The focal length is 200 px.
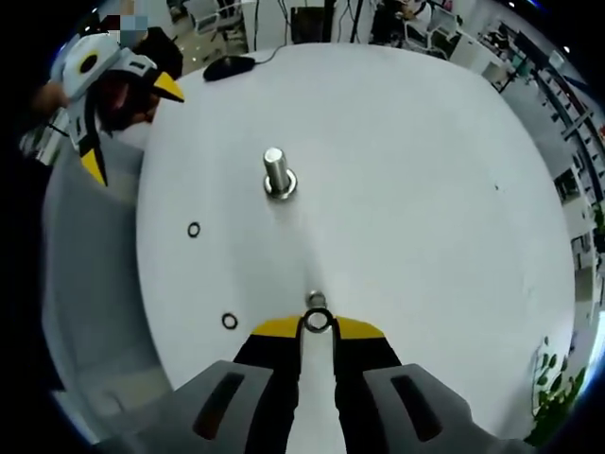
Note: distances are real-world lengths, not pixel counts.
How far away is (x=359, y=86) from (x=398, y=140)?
0.447 ft

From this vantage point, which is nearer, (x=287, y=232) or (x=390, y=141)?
(x=287, y=232)

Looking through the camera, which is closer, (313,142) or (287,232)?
(287,232)

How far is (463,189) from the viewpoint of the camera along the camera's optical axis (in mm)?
232

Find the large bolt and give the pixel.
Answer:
[276, 172]

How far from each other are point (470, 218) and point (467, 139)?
17.7cm

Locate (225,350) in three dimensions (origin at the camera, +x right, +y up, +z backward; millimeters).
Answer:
(-89, -126, -174)

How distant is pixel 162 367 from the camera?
6.28 inches

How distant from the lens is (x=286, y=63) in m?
0.299

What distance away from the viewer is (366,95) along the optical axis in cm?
27.4

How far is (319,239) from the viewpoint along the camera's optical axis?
8.17 inches

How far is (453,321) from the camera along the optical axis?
184 mm

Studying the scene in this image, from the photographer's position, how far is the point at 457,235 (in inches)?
8.37

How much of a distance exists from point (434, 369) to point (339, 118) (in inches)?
14.19

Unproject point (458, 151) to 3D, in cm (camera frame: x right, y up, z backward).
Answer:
(25.2, 13.6, -25.2)

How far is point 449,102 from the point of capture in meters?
0.294

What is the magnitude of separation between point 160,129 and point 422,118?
0.466 metres

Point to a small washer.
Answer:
(318, 323)

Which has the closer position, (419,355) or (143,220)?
(419,355)

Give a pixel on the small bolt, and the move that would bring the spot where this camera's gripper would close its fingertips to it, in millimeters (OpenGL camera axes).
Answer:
(316, 301), offset (3, -6, -63)
